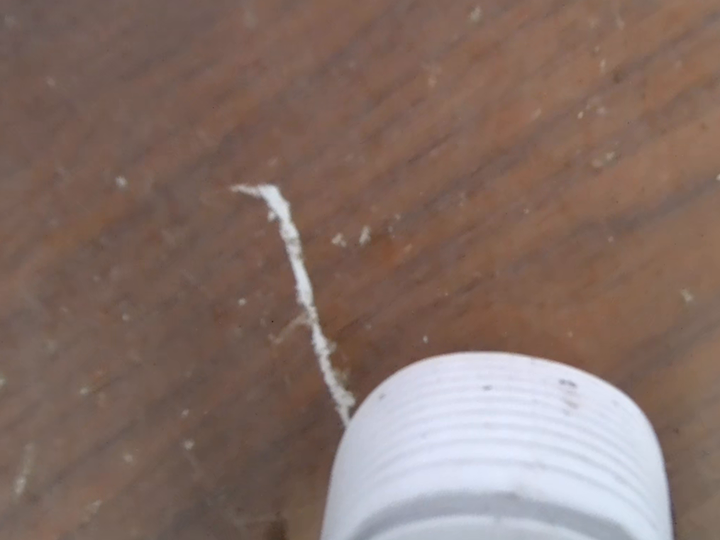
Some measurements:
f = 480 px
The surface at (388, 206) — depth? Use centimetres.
8.4 centimetres.
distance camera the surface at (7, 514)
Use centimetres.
10.4 centimetres.
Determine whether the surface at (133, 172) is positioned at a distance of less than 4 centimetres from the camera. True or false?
False.
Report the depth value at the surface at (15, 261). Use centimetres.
9.7 centimetres.
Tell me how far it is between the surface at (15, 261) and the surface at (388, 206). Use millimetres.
65 millimetres.
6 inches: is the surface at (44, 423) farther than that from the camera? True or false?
False.
